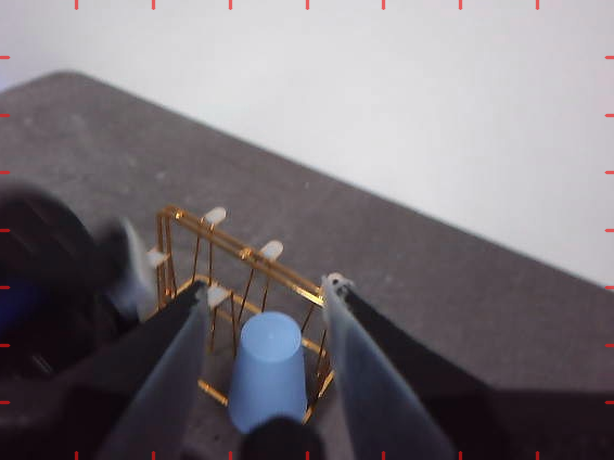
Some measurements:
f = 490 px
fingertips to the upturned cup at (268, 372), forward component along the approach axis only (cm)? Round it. 24 cm
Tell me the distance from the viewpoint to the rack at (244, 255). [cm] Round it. 49 cm
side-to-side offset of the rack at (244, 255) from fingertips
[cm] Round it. 3 cm left
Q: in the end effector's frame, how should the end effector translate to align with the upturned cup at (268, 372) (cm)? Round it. 1 cm left and 23 cm down
